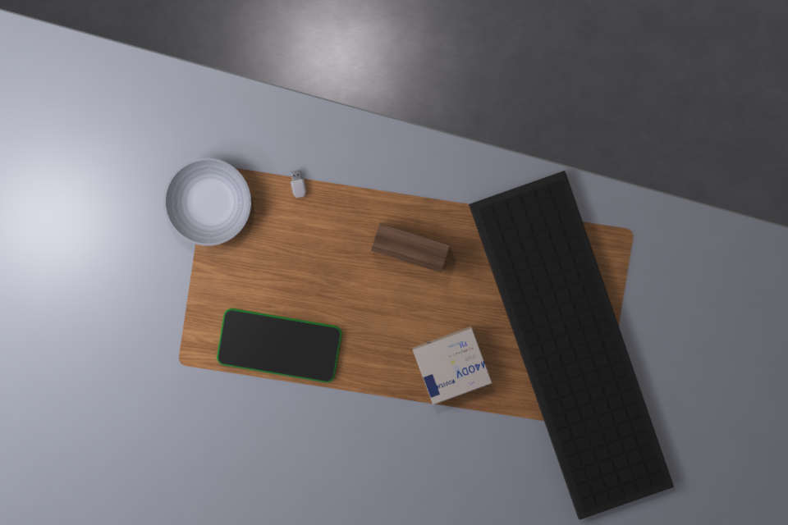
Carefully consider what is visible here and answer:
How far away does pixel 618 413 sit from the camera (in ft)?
4.943

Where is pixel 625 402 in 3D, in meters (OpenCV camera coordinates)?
(0.297, 0.180, 1.506)

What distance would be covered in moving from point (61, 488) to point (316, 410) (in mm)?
348

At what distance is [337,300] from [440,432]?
0.218 m

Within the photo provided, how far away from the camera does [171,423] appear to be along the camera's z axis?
152.5 centimetres

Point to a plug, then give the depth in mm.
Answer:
(298,184), 1501 mm

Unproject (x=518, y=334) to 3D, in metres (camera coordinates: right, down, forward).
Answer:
(0.160, 0.092, 1.505)

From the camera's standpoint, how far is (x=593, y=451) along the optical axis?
1.512m

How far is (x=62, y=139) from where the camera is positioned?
150.9 cm

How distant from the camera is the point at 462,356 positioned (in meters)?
1.493

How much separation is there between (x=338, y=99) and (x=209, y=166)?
74.4 centimetres

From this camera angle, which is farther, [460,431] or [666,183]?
[666,183]

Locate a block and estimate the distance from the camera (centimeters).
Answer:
(410, 248), 146.8 centimeters

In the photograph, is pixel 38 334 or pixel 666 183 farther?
pixel 666 183

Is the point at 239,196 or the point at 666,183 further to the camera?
the point at 666,183

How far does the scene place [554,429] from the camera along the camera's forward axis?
1510mm

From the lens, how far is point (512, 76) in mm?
2199

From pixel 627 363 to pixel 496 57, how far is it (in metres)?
0.868

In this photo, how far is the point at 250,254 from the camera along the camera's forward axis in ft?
4.969
